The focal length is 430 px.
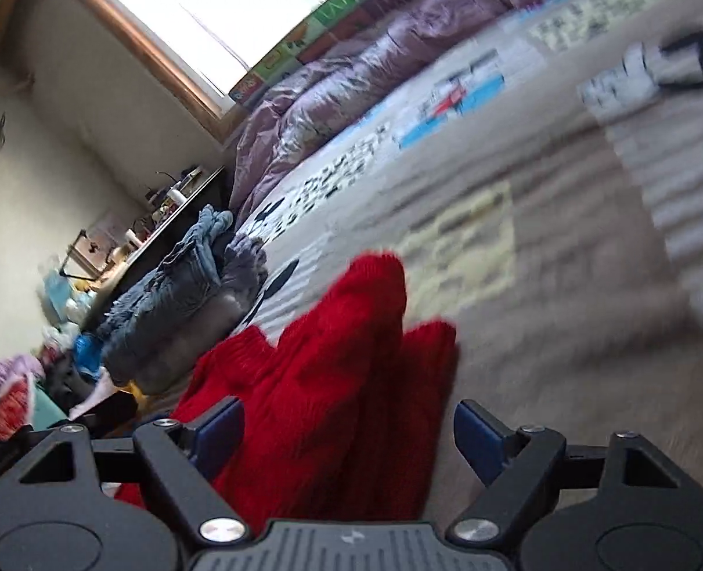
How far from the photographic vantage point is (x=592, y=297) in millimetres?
172

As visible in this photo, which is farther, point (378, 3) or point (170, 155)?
point (170, 155)

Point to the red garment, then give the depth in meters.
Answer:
[320, 393], 0.151 meters

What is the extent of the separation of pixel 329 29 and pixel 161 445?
1.80m

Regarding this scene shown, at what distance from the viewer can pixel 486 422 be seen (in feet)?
0.35

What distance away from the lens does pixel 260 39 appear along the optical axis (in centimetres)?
168.2

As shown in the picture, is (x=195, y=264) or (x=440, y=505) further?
(x=195, y=264)

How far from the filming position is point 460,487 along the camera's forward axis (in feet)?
0.50

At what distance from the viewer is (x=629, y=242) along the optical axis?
17.5cm

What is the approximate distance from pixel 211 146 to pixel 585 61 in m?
1.98

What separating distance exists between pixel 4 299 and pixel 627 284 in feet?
7.43

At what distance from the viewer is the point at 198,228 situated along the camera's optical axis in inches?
21.35

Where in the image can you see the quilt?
[385,50]

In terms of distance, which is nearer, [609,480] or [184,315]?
[609,480]

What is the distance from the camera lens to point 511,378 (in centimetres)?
17.6

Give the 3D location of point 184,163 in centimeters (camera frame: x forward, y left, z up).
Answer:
(213.9, 89.5, 66.0)

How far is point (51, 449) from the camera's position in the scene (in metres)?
0.07

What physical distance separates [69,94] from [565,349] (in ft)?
9.15

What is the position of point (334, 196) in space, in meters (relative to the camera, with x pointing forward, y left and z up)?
(0.692, 0.028, 0.145)
